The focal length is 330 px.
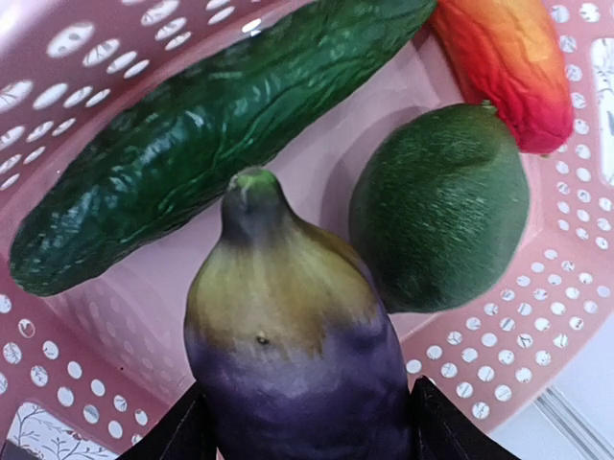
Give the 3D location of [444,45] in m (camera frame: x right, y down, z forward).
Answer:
(0.055, -0.074, 0.110)

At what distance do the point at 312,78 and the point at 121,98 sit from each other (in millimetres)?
68

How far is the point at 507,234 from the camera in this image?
0.340 ft

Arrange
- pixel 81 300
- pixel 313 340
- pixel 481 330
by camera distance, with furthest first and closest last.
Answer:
1. pixel 481 330
2. pixel 81 300
3. pixel 313 340

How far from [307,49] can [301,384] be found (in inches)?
3.45

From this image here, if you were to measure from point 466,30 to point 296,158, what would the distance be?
0.087 metres

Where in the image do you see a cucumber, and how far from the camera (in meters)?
(211,133), 0.085 meters

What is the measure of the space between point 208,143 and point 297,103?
2.9 cm

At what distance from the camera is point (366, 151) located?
144mm

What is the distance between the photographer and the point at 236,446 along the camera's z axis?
2.71 inches

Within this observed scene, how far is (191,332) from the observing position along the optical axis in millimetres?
72

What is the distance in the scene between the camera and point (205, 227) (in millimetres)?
134

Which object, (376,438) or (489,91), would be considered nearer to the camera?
(376,438)

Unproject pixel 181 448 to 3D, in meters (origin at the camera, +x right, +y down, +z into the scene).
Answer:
(-0.031, 0.054, 0.064)

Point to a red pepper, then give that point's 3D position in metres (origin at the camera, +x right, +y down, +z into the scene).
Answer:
[509,57], at (0.077, -0.065, 0.097)

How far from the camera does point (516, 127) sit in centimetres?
11.8

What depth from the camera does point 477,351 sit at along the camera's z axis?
0.529 ft

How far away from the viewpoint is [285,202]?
0.233ft

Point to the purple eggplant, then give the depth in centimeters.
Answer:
[289,326], 6.6 centimeters

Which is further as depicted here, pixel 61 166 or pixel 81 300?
pixel 81 300

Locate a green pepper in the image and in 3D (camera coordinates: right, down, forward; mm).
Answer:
(441,206), at (43, -7, 100)
